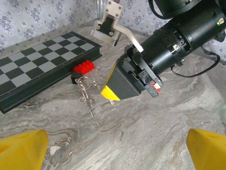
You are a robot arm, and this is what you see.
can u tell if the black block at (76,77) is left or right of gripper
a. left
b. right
a.
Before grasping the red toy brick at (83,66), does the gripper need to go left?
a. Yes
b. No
a.
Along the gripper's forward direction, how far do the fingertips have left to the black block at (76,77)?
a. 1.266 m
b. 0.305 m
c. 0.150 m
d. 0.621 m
b.
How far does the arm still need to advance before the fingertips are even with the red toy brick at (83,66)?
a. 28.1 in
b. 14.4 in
b.
